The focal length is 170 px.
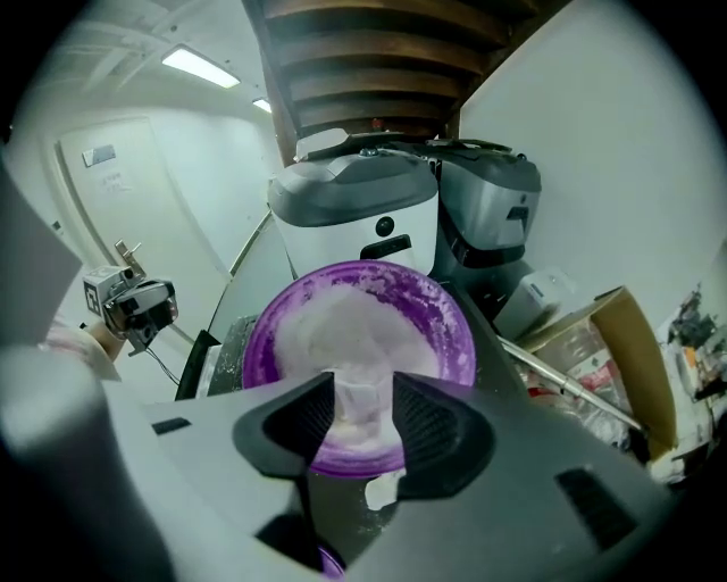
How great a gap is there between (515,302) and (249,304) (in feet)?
7.039

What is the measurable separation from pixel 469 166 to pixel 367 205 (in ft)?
1.773

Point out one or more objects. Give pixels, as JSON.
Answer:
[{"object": "pale scoop", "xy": [360, 400]}]

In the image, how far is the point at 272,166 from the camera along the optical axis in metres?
3.610

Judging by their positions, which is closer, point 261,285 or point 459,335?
point 459,335

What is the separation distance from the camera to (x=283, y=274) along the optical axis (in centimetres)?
187.9

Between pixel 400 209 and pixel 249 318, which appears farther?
pixel 400 209

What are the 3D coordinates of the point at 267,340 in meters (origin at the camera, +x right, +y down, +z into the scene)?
(-0.084, 0.046, 0.137)

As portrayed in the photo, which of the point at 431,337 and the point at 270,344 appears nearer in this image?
the point at 270,344

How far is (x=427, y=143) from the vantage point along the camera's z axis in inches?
26.73

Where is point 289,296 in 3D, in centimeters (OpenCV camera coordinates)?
(-6.9, 0.7, 15.3)

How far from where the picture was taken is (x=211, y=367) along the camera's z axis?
29.4 centimetres

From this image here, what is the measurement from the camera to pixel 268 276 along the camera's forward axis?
190.3cm

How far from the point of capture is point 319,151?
1.264ft

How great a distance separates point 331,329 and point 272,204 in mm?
406

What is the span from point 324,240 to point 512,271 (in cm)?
108.2

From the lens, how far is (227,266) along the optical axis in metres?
2.013

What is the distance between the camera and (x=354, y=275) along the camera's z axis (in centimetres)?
17.9
